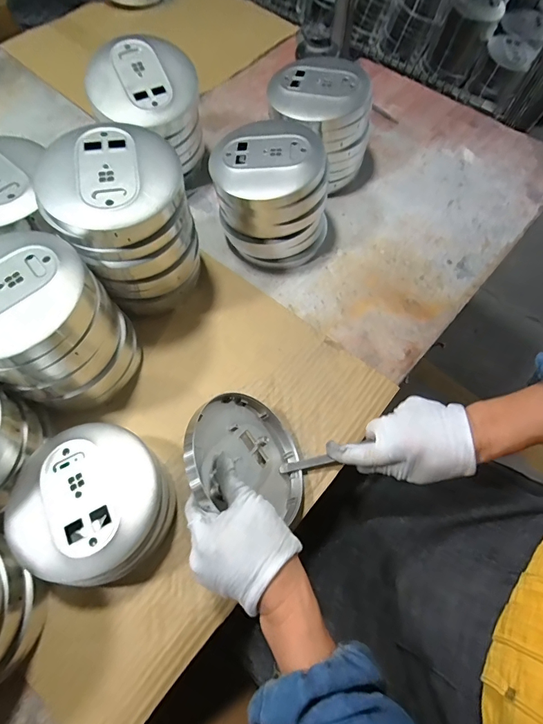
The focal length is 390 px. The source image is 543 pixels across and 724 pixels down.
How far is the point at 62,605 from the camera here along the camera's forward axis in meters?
0.37

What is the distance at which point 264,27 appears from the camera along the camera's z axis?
2.622ft

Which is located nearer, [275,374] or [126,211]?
[126,211]

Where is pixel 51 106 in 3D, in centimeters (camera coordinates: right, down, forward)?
(-38.8, -45.1, 68.6)

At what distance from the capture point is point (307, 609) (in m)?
0.28

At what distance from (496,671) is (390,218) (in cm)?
51.6

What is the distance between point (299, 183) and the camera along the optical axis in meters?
0.44

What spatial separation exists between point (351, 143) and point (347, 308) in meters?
0.23

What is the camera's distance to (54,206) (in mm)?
350

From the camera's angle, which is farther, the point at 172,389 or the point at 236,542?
the point at 172,389

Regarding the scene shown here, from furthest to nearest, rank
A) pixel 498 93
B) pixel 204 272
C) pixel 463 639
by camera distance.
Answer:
1. pixel 498 93
2. pixel 204 272
3. pixel 463 639

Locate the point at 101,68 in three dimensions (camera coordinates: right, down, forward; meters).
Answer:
(-0.202, -0.349, 0.464)

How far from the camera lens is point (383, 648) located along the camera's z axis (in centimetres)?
37.6

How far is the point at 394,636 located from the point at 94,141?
1.858 feet

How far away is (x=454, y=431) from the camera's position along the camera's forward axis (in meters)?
0.36

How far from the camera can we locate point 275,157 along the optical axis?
44.9 cm

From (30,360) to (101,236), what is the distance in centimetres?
13.2

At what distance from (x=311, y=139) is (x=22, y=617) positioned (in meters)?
0.57

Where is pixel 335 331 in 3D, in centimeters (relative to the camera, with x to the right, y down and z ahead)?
(8.1, -3.8, 49.4)

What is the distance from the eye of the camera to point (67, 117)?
67.8 centimetres

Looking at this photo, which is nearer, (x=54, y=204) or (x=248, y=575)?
(x=248, y=575)

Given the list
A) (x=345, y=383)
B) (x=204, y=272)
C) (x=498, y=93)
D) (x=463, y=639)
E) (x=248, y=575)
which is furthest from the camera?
(x=498, y=93)

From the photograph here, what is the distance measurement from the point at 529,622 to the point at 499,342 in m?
1.08
